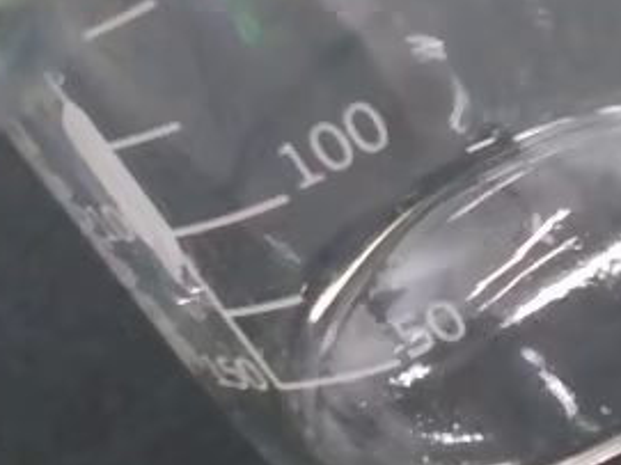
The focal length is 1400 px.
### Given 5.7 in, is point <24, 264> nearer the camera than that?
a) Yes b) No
b

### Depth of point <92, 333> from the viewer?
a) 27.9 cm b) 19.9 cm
a

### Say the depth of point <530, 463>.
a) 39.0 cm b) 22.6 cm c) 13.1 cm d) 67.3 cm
b

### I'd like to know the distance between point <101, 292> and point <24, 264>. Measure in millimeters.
24 mm

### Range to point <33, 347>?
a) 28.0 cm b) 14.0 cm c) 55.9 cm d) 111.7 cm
a

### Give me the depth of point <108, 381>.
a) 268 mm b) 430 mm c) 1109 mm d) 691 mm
a

